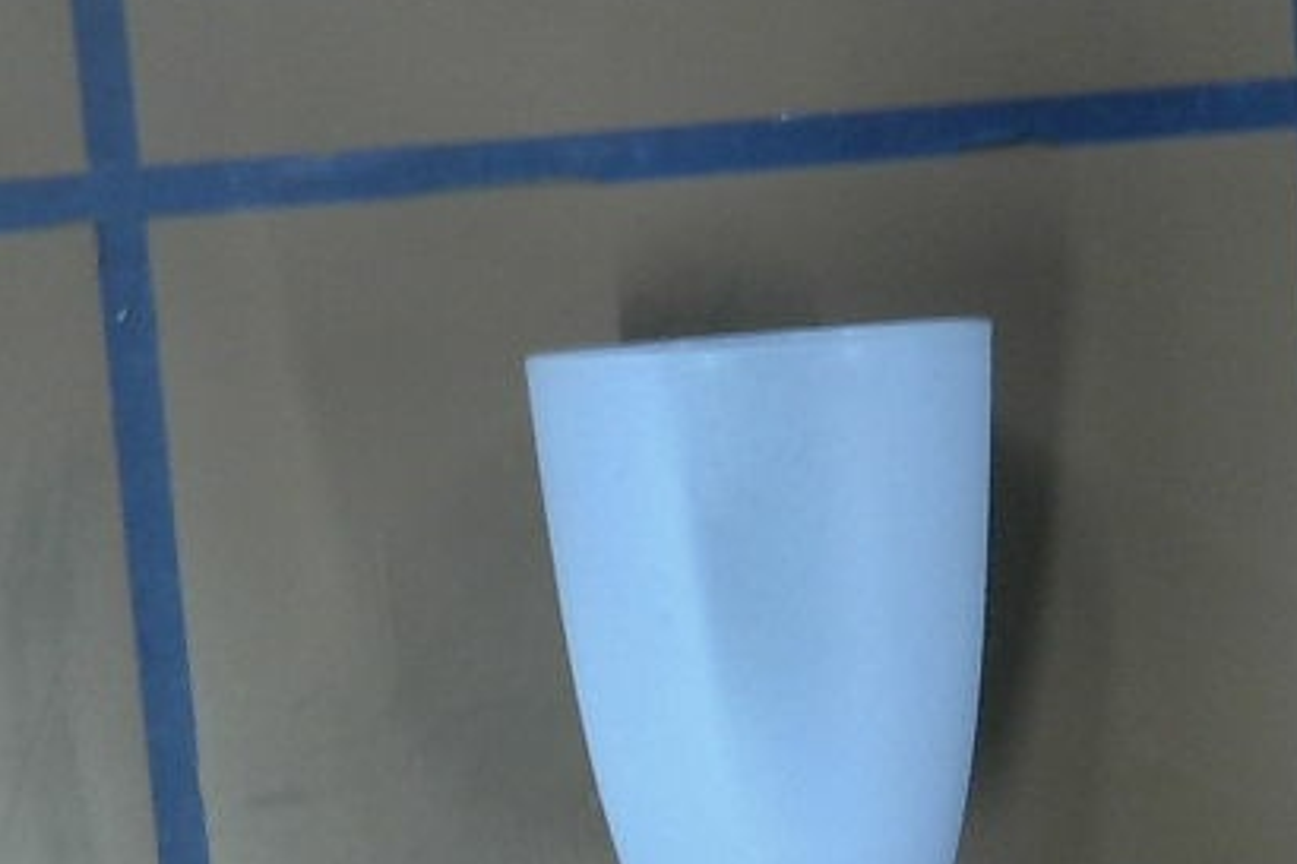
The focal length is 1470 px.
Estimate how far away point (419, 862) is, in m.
0.294
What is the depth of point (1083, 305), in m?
0.288
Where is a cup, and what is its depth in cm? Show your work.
Pixel: (770, 495)
Edge pixels: (574, 678), (978, 645)
Size in pixels = sqrt((978 - 574)**2 + (678 - 645)**2) = 405 px
Actual size ~ 6.7 cm
Distance from the camera = focal length * actual size / size in pixels = 1470 * 6.7 / 405 = 24.3 cm
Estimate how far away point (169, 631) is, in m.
0.288
